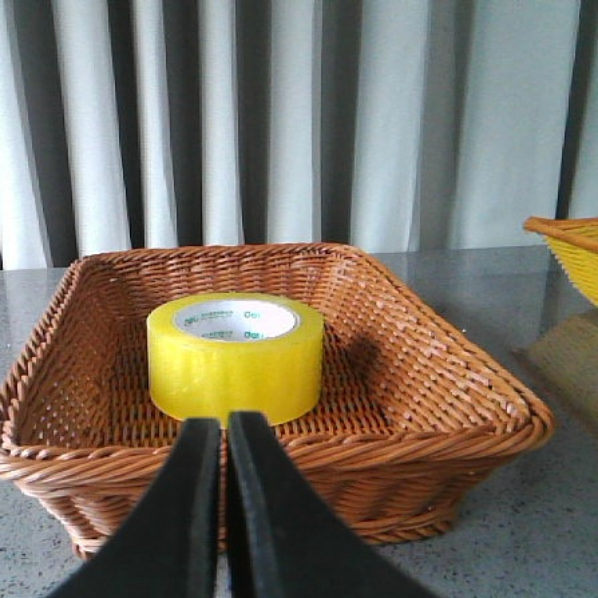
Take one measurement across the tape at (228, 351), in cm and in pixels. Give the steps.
Physical span ≈ 10.2 cm
Opposite edges: (149, 359), (320, 359)
Span in the image = 320 − 149 = 171 px
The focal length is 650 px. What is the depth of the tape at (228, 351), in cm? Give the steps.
Depth = focal length × physical span ÷ span in the image = 650 × 10.2 ÷ 171 = 38.8 cm
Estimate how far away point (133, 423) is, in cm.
39.8
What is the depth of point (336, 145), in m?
0.790
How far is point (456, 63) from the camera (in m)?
0.765
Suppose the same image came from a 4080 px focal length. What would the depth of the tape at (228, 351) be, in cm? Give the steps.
Depth = focal length × physical span ÷ span in the image = 4080 × 10.2 ÷ 171 = 243.4 cm
